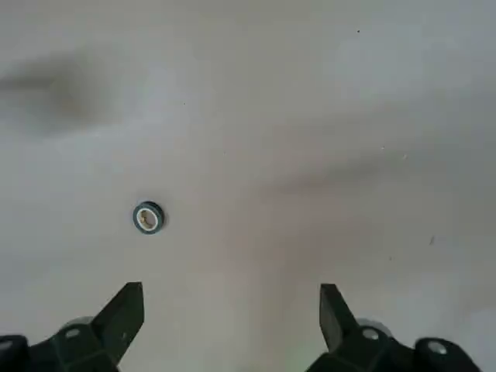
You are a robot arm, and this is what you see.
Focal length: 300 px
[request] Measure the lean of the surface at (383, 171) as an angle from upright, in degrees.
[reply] 90
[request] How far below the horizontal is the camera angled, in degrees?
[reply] 77
